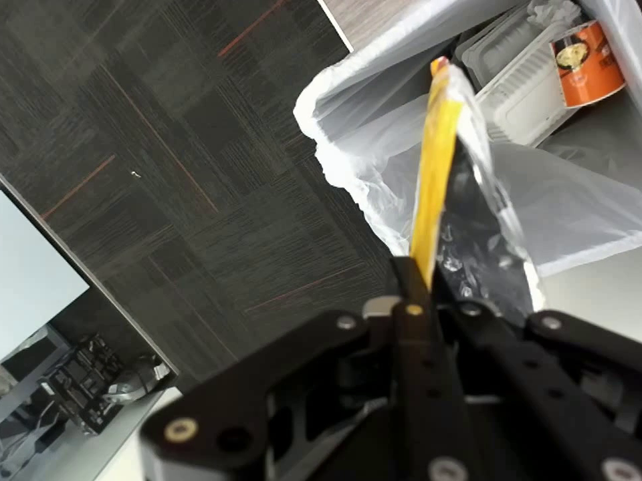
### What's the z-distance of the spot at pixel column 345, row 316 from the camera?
About 0.4 feet

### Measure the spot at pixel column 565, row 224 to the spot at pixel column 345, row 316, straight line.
About 2.0 feet

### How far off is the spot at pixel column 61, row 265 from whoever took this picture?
About 7.8 feet

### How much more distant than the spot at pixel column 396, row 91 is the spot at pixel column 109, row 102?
About 3.2 feet

